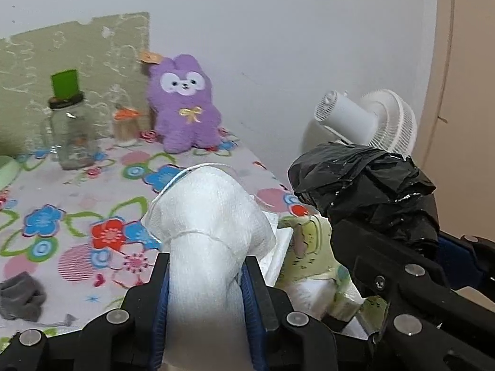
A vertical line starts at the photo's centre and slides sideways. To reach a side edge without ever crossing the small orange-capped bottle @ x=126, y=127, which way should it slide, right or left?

right

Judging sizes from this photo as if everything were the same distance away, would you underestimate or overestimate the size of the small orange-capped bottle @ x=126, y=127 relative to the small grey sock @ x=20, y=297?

underestimate

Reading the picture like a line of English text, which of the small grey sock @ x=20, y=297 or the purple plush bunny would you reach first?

the small grey sock

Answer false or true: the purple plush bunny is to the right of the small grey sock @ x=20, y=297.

true

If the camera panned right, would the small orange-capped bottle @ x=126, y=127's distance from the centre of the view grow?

yes

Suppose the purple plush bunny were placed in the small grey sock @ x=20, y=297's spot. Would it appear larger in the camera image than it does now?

yes

